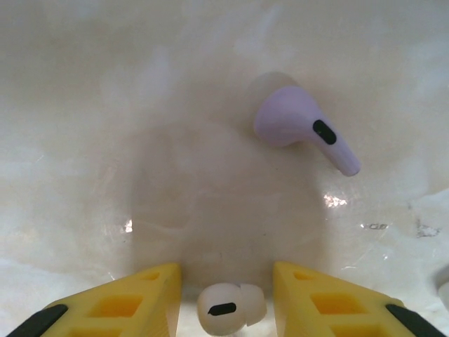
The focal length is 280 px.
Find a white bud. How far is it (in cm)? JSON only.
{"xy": [231, 306], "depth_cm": 8.3}
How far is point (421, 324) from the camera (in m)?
0.06
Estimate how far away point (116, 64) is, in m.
0.07
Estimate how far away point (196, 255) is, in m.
0.09
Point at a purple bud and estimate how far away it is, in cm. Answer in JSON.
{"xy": [305, 126], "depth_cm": 6.6}
